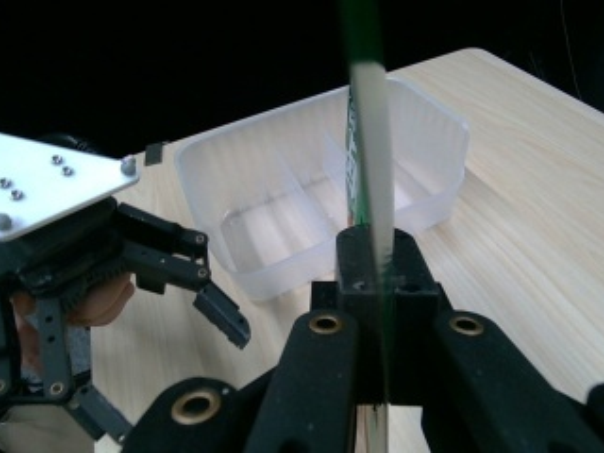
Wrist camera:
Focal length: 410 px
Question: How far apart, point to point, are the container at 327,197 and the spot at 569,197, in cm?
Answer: around 24.3 cm

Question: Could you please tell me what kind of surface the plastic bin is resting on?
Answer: A light wood-grain tabletop.

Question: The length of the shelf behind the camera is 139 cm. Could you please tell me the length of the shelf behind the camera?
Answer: 139 cm.

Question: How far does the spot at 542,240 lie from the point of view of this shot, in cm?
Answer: around 35.6 cm

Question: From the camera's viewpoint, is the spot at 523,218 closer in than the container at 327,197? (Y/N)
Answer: Y

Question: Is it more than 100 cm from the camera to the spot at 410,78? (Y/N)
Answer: N

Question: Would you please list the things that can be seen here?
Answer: There are two black grippers, a translucent divided bin, a thin green and white item, part of a person's hand, and a light wooden table.

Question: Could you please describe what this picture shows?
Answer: A black gripper holds a thin green and white item upright in front of a translucent plastic bin on a light wooden table, with another black gripper on the left.

